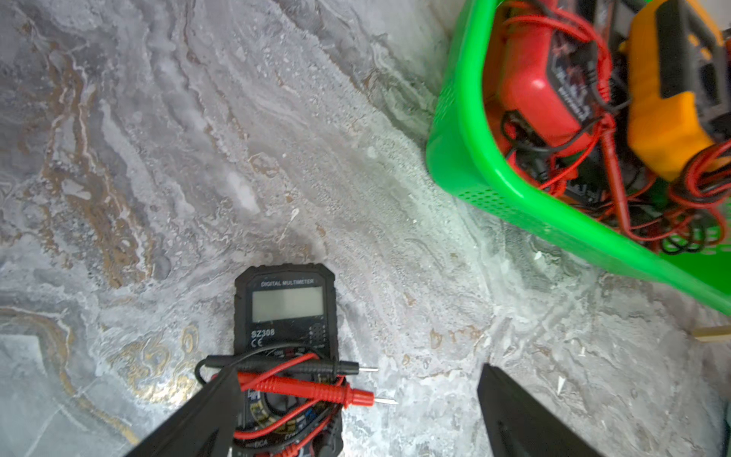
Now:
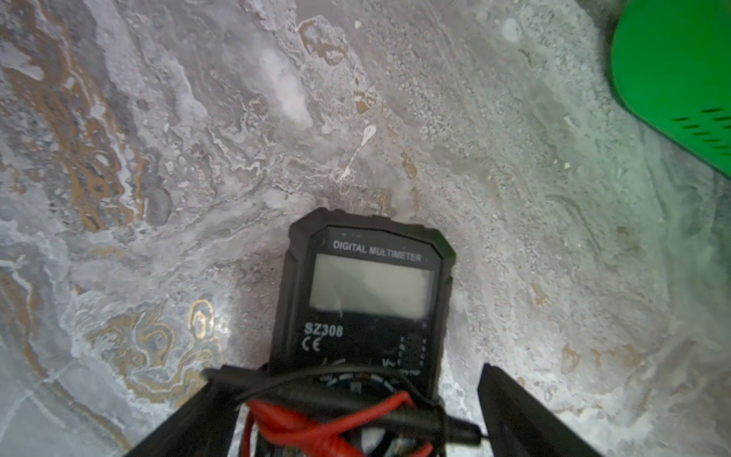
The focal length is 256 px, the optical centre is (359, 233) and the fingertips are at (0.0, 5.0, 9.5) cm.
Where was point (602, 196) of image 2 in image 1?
[438, 236]
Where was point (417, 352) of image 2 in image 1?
[320, 333]
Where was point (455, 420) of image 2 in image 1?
[343, 362]
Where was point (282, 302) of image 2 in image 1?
[236, 323]
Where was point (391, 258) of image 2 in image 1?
[296, 285]
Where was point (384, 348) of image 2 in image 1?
[300, 336]
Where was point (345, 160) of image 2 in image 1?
[281, 229]
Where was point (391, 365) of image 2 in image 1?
[306, 344]
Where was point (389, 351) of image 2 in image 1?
[304, 337]
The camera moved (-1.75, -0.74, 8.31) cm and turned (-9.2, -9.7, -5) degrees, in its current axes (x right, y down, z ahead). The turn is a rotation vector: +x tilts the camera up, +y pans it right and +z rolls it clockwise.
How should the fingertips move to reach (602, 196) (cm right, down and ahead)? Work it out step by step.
Match in image 1: (438, 236)
Lens distortion: small
With the camera's turn undone = (438, 236) rotated by (9.2, 9.7, 5) degrees = (491, 203)
Shift in x = 491 - 602 = -111 px
Pixels from centre = 491 - 359 = 132 px
Depth = (focal length · move right - pixels from centre · move ahead) / shift = (256 · (-1.75) - 132 · 8.31) / (-111) = (-448 - 1096.92) / (-111) = -1544.92 / (-111) = 13.9 cm
Right of the camera = (x - centre x) · depth / focal length = (602 - 359) · 13.9 / 256 = 13.2 cm
Down from the camera = (y - centre y) · depth / focal length = (196 - 233) · 13.9 / 256 = -2.0 cm
From the fingertips = (right, down, depth) - fingertips = (13.2, -2.0, 13.9) - (0.0, 5.0, 9.5) = (13.2, -7.0, 4.4) cm
Between the fingers? no
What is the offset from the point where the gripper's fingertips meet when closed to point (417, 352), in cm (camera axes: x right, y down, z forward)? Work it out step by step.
Match in image 1: (320, 333)
Lens distortion: small
With the camera's turn undone = (320, 333) rotated by (9.2, 9.7, 5) degrees = (358, 285)
Shift in y = 285 - 352 = -67 px
Pixels from centre = 285 - 233 = 52 px
Depth = (focal length · move down - pixels from centre · move ahead) / shift = (256 · (-0.74) - 52 · 8.31) / (-67) = (-189.44 - 432.12) / (-67) = -621.56 / (-67) = 9.3 cm
Right of the camera ≈ 2.1 cm
Down from the camera ≈ 4.0 cm
From the fingertips = (right, down, depth) - fingertips = (2.1, 4.0, 9.3) - (0.0, 5.0, 9.5) = (2.1, -1.0, -0.2) cm
Between the fingers? maybe
